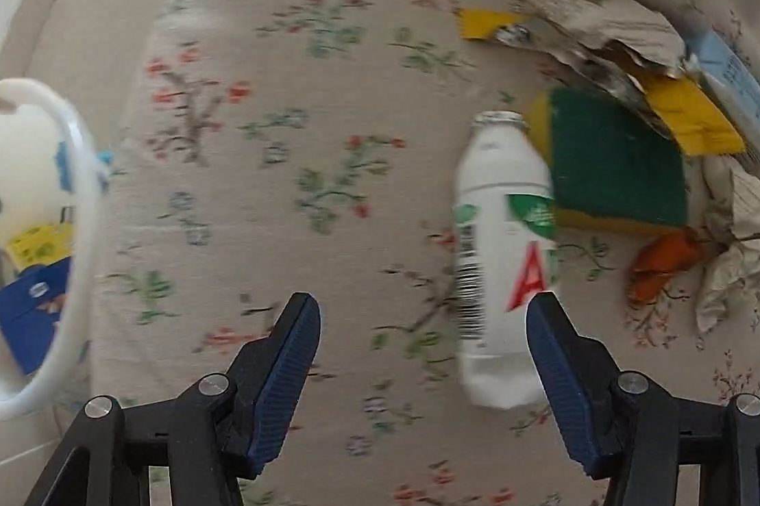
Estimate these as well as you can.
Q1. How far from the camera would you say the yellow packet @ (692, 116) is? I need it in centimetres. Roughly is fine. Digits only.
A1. 16

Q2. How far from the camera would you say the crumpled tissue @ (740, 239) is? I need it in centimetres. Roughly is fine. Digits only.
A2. 18

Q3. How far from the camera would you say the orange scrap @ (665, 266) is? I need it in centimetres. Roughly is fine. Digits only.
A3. 17

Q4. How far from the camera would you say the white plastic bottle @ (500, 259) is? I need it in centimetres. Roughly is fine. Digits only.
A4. 13

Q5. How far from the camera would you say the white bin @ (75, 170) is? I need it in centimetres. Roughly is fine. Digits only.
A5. 13

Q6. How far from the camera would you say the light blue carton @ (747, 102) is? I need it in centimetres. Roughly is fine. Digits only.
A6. 18

